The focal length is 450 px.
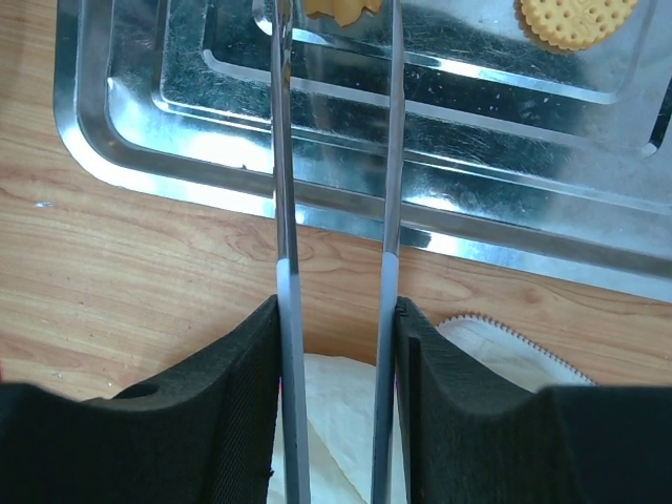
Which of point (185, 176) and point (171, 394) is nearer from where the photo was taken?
point (171, 394)

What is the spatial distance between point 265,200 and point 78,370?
15.1 cm

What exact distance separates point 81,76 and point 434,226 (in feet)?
0.603

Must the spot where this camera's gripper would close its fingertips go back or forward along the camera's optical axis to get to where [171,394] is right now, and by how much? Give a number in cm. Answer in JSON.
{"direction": "back", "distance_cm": 7.7}

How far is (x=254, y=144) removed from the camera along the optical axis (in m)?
0.225

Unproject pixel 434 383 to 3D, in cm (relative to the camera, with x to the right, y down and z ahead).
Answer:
(1.7, 2.3, 7.8)

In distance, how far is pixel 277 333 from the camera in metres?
0.122

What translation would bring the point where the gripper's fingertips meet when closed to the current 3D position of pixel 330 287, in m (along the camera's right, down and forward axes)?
(-0.005, 0.000, 0.089)

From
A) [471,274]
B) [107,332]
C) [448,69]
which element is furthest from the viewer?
[107,332]

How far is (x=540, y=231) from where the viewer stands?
221 mm

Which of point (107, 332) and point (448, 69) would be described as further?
point (107, 332)

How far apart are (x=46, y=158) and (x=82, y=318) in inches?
3.45

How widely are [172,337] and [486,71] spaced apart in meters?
0.213

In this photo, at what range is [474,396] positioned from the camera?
7.0 cm

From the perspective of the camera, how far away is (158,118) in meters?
0.226

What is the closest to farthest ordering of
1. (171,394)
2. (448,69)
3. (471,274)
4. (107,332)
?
(171,394) → (448,69) → (471,274) → (107,332)

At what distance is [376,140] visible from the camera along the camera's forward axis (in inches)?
8.62

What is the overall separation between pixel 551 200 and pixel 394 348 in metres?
0.138

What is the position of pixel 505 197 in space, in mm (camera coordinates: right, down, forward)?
(84, -27, 220)

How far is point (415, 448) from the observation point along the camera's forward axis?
0.085 m

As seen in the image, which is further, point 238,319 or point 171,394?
point 238,319

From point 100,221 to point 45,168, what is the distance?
38mm

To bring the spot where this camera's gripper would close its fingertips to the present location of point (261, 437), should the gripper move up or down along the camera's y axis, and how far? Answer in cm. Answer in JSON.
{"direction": "down", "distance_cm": 2.3}

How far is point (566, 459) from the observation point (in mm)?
31

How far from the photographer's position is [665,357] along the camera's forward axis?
0.751 feet

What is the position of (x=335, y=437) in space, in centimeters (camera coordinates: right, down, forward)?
(0.0, 7.6, 18.5)

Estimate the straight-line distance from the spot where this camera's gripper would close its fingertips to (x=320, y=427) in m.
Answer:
0.068
